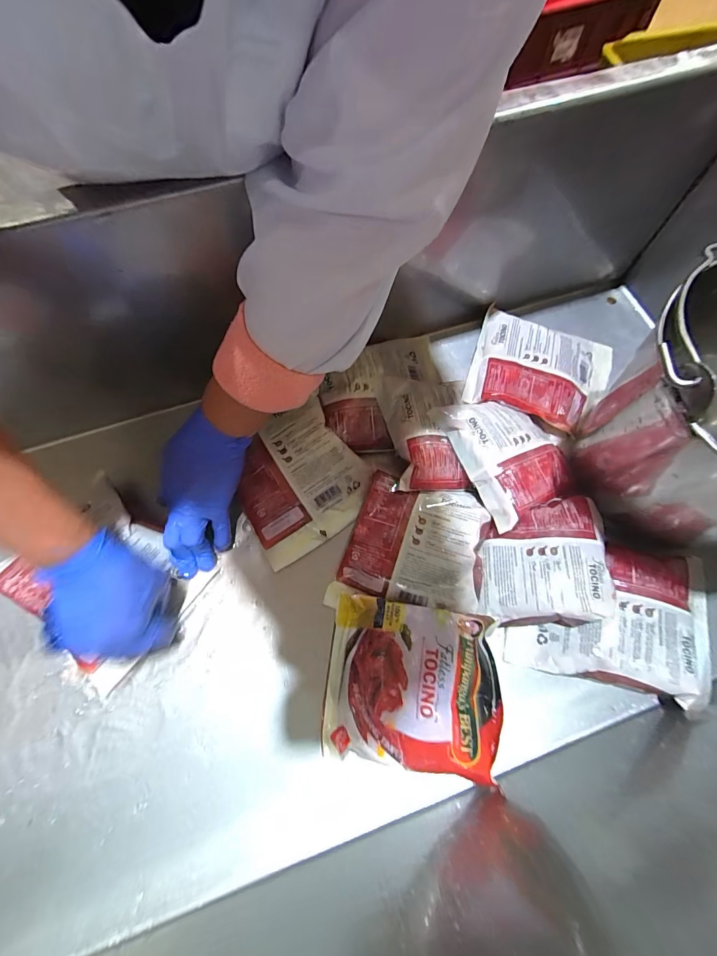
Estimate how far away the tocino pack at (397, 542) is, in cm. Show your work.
Edges: (324, 600), (478, 600)
True span ≈ 15.8 cm
Apparent span = 478 - 324 = 154 px
Focal length ≈ 390 px
Depth = focal length * true span / apparent span = 390 * 15.8 / 154 = 40.0 cm
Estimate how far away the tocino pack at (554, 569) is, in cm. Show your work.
Edges: (476, 575), (610, 576)
True span ≈ 12.8 cm
Apparent span = sqrt((610 - 476)^2 + (576 - 575)^2) = 134 px
Depth = focal length * true span / apparent span = 390 * 12.8 / 134 = 37.3 cm
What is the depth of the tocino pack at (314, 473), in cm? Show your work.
Edges: (260, 545), (371, 469)
True span ≈ 14.6 cm
Apparent span = sqrt((371 - 260)^2 + (545 - 469)^2) = 135 px
Depth = focal length * true span / apparent span = 390 * 14.6 / 135 = 42.2 cm
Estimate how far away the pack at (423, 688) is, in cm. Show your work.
Edges: (327, 673), (503, 708)
True span ≈ 16.5 cm
Apparent span = sqrt((503 - 327)^2 + (708 - 673)^2) = 179 px
Depth = focal length * true span / apparent span = 390 * 16.5 / 179 = 35.9 cm
